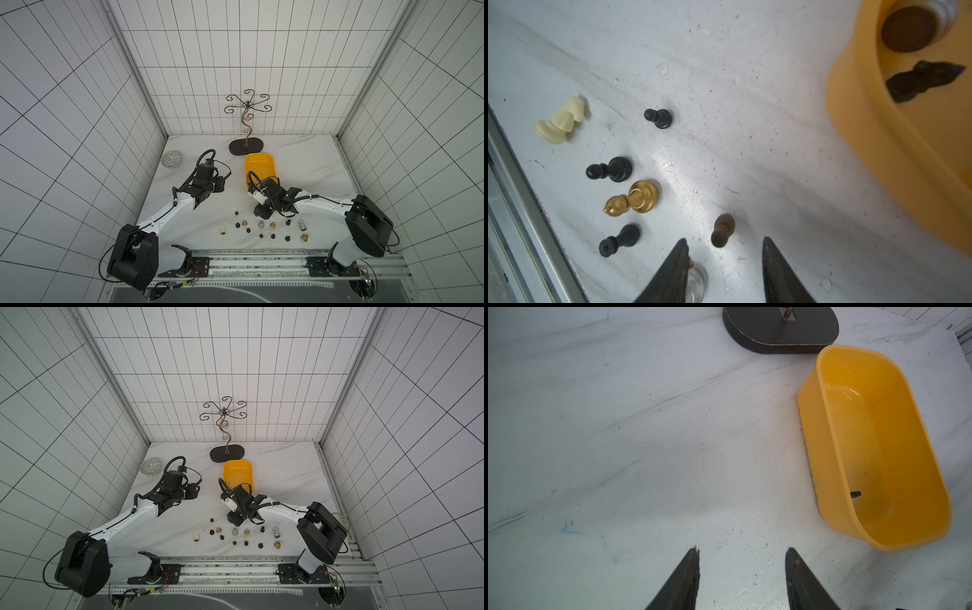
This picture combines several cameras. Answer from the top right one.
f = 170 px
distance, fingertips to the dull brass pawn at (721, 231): 1.8 cm
